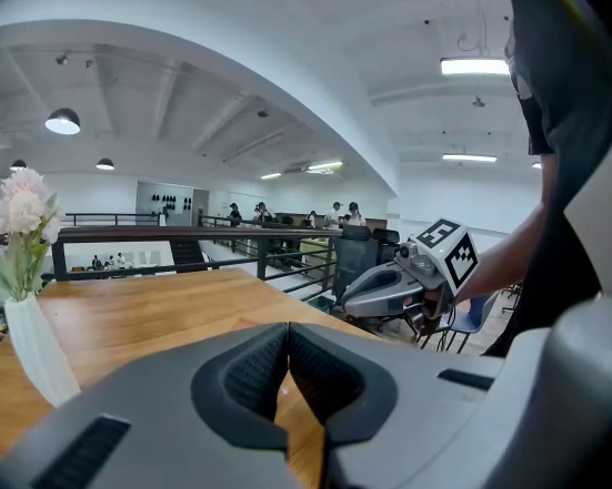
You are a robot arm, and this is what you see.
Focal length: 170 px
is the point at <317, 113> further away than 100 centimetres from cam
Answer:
yes
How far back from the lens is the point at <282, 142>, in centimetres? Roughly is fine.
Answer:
about 517 centimetres
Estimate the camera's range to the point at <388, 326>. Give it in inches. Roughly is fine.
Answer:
about 84 inches
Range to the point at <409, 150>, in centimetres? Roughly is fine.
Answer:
about 444 centimetres
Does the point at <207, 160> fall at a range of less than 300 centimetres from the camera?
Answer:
no
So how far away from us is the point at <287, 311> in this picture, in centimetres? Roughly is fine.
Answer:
about 62 centimetres
